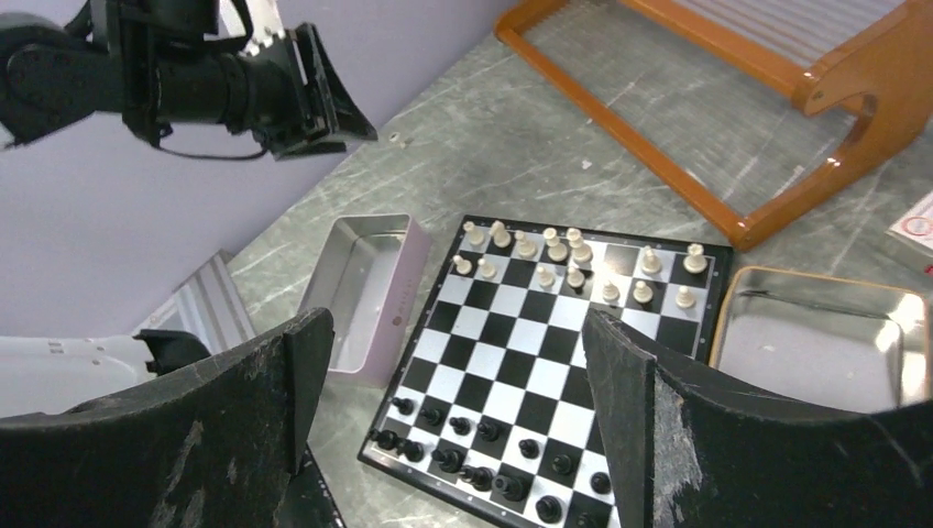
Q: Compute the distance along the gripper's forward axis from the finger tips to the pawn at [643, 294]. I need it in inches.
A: That'd be 7 in.
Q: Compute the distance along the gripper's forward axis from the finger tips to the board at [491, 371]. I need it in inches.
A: That'd be 5 in.
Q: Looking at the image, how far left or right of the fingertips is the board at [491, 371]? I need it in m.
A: Should be 0.02 m to the right.
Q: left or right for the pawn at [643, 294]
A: Right, as far as I can tell.
